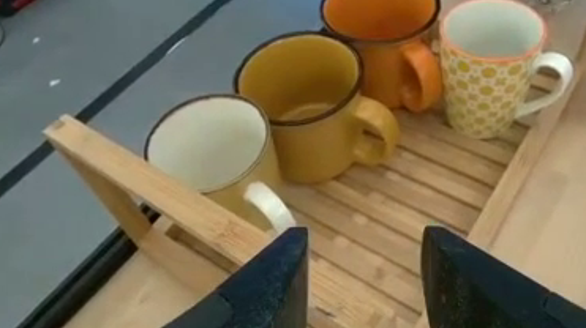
With respect to the fingertips, the amber mug located at (299,78) shows up on the left side of the frame.
In the photo, the white mug located at (210,149) appears, relative to the slatted wooden rack located at (449,182), more to the left.
Seen from the camera, the offset of the orange mug located at (383,3) from the amber mug located at (299,78) is 0.084 meters right, 0.080 meters up and 0.033 meters forward.
The answer for where the amber mug located at (299,78) is vertically in the image relative to the white mug located at (210,149) is up.
